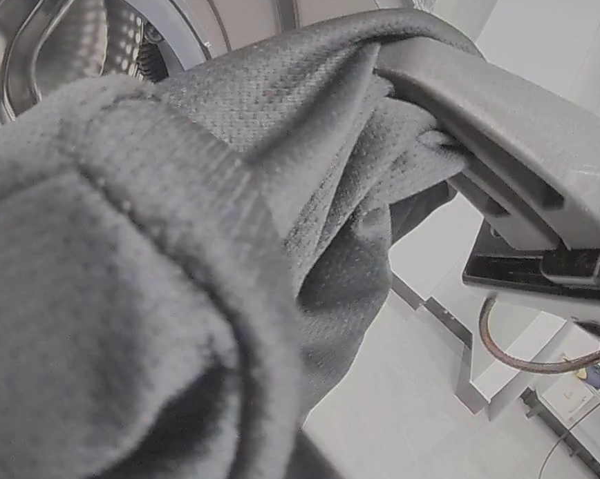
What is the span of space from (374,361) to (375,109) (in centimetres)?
153.2

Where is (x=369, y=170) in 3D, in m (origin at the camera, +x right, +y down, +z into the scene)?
(0.014, -0.014, 0.074)

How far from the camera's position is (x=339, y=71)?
6.9 centimetres

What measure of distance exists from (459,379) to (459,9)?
6.316 ft

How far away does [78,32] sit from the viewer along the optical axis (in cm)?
34.7

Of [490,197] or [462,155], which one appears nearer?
[462,155]

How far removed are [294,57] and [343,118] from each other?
15mm

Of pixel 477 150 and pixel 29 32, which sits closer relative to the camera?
pixel 477 150

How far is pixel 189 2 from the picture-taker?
163 millimetres

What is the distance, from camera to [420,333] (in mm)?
2157

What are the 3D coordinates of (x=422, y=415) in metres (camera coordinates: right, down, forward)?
(0.497, 0.688, 1.391)

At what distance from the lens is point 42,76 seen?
339 millimetres

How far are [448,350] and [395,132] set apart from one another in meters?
2.463

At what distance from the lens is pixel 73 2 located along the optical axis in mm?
320

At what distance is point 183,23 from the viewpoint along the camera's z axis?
0.165 m

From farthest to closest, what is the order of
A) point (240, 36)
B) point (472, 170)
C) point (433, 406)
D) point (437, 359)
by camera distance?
point (437, 359) > point (433, 406) > point (240, 36) > point (472, 170)

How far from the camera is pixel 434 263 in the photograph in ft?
7.956
